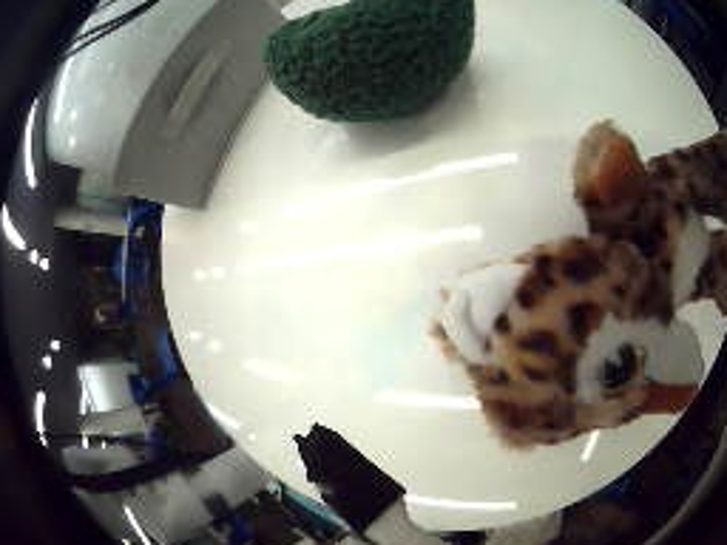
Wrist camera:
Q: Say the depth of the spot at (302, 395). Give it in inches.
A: about 6.9 inches
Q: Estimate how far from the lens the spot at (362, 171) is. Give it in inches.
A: about 6.0 inches
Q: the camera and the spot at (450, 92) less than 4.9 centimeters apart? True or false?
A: false
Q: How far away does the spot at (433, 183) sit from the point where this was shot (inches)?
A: about 5.0 inches
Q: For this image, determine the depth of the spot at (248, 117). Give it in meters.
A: about 0.254 meters
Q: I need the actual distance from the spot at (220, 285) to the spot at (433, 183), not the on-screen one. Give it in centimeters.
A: about 27.0 centimeters
